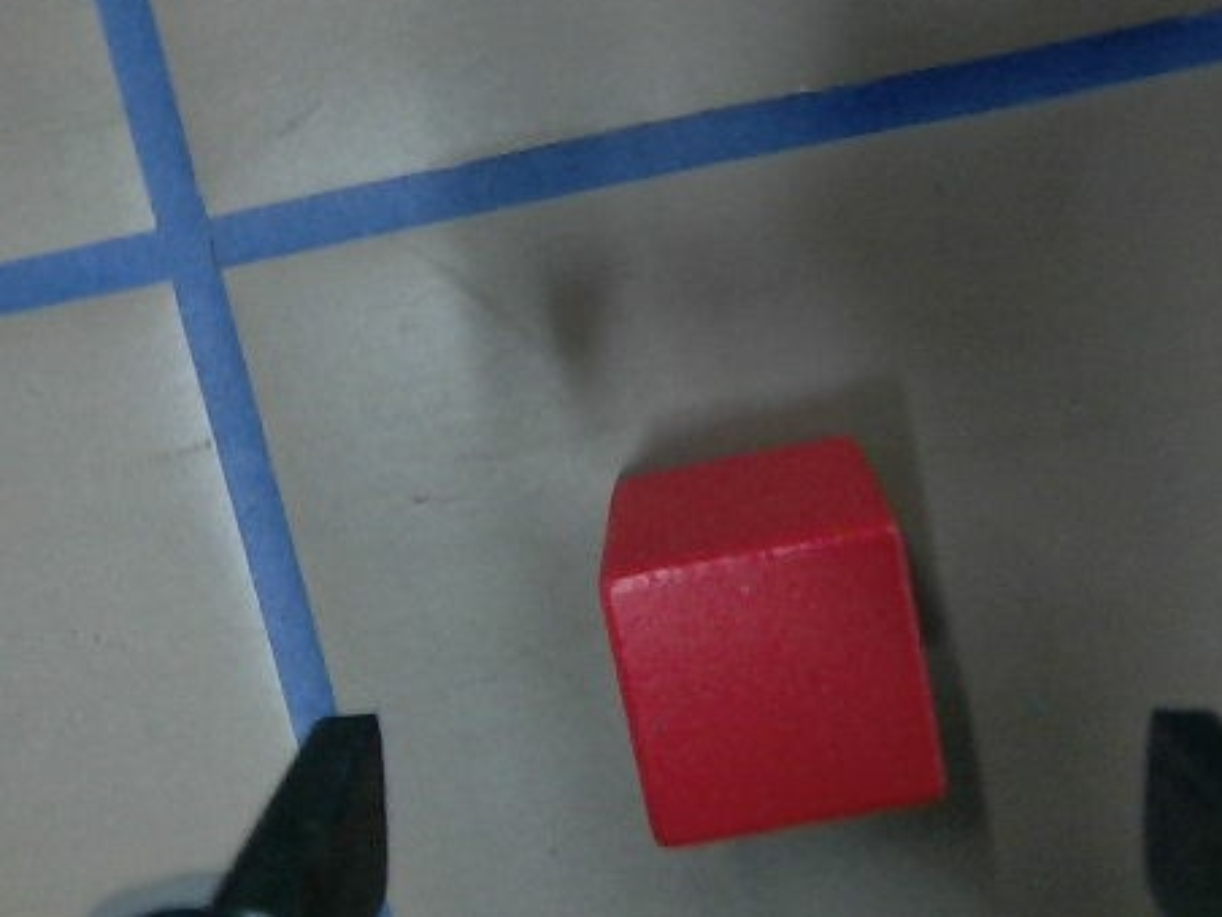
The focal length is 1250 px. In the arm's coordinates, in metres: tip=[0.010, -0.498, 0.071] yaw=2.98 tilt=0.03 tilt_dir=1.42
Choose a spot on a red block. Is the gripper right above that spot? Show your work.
Red block: at (758, 580)
Where the gripper would land: (758, 621)
Gap right in the picture ≈ 0.000 m
Gap up in the picture ≈ 0.007 m
Picture right, in the arm's axes = (cos(yaw), sin(yaw)) = (cos(2.98), sin(2.98)) = (-0.987, 0.161)
Picture up, in the arm's axes = (-sin(yaw), cos(yaw)) = (-0.161, -0.987)
Move = gap right · picture right + gap up · picture up = 0.000 · (-0.987, 0.161) + 0.007 · (-0.161, -0.987) = (-0.001, -0.007) m
New position = tip + move = (0.010, -0.498) + (-0.001, -0.007) = (0.009, -0.505) m
Length of the move = √((-0.001)² + (-0.007)²) = 0.007 m
Lined up (within 0.02 m)? 0.007 < 0.02, so yes
